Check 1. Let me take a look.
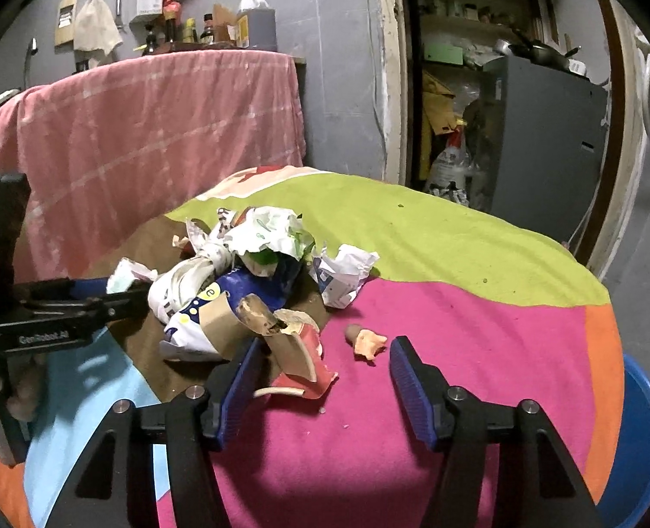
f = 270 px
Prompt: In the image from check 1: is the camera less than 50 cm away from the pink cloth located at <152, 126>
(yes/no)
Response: yes

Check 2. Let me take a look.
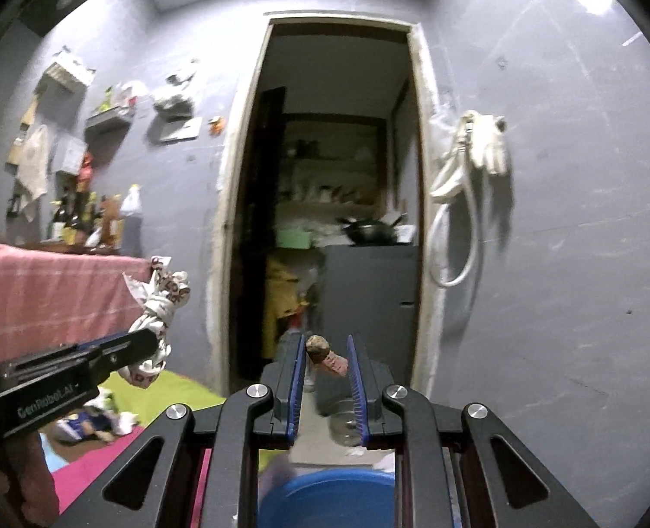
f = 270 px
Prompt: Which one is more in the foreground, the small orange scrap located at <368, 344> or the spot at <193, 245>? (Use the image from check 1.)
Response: the small orange scrap located at <368, 344>

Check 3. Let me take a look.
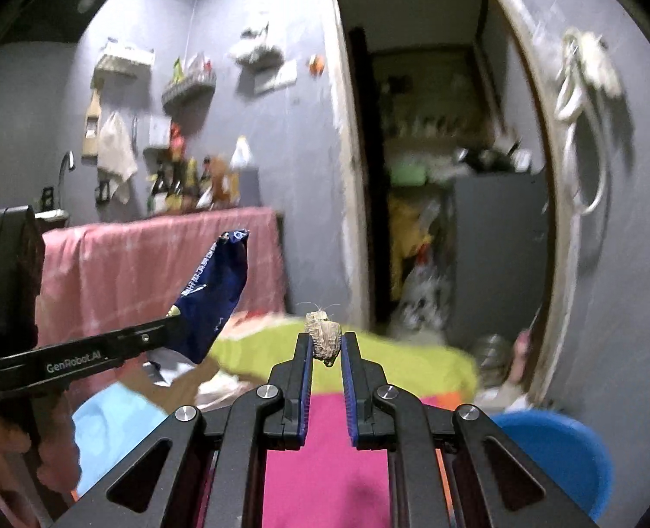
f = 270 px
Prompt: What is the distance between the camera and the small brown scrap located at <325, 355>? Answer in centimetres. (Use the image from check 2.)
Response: 10.9 cm

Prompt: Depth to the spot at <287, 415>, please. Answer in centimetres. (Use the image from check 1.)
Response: 10.5 cm

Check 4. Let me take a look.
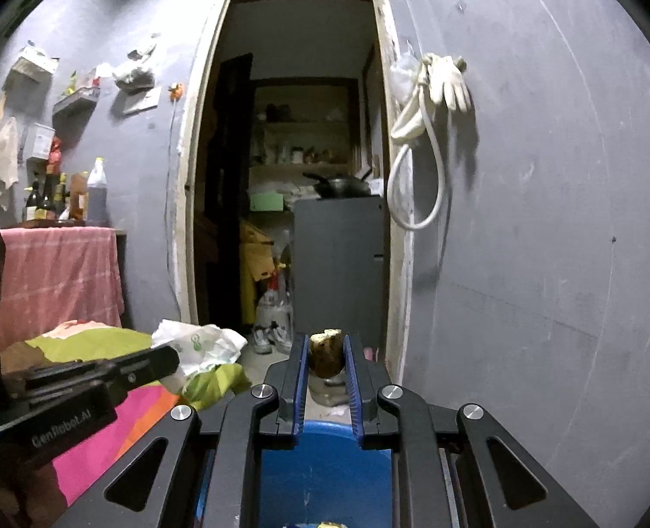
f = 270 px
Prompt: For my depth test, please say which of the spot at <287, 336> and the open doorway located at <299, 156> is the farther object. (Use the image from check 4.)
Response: the open doorway located at <299, 156>

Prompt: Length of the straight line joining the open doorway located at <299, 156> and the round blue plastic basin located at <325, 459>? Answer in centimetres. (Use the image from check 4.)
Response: 204.1 cm

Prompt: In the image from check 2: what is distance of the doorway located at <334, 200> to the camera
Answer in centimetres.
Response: 211.1 cm

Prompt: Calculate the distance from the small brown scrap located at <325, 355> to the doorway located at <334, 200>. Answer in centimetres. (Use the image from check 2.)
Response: 207.9 cm

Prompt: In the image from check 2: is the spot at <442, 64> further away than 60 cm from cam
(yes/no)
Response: yes

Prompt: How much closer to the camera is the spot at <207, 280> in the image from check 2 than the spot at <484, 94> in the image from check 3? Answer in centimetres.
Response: 61.3 cm

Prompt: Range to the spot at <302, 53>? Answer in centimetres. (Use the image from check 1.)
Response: 54.2 cm

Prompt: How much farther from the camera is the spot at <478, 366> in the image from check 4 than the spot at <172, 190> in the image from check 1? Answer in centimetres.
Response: 19.6 cm

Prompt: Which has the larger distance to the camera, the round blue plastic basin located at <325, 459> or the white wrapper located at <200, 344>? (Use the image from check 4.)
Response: the round blue plastic basin

